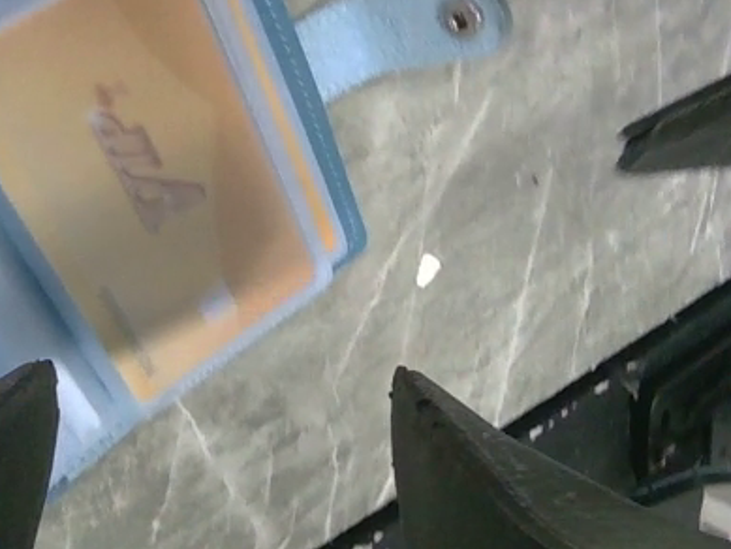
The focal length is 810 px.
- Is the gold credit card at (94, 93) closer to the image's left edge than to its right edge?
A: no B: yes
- B
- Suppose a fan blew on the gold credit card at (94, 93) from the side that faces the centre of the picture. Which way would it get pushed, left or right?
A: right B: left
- B
